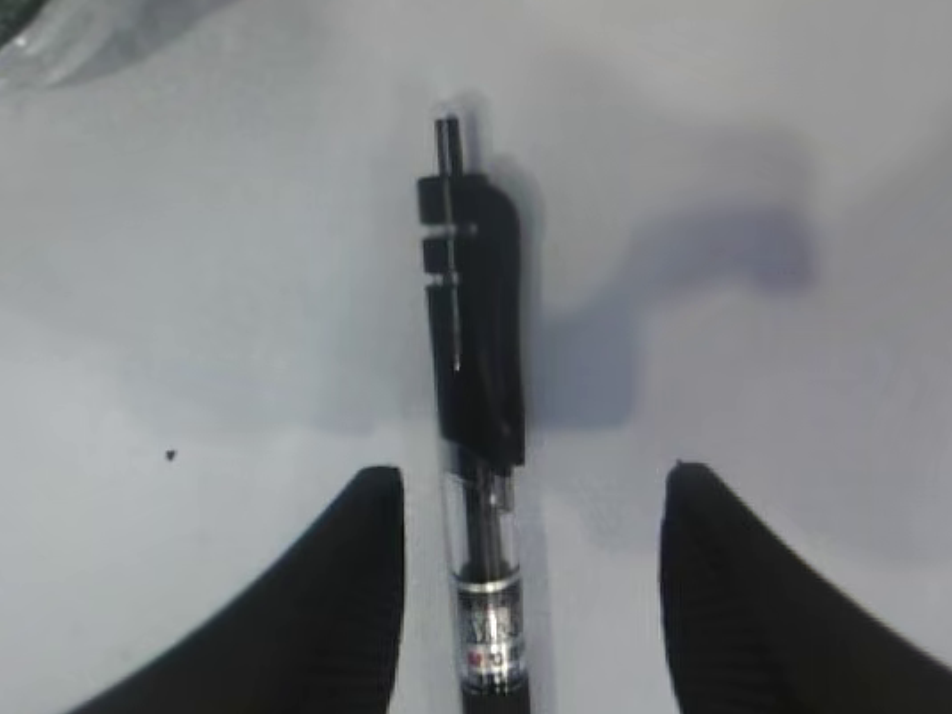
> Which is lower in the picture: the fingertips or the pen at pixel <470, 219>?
The fingertips.
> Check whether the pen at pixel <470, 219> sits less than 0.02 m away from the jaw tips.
No.
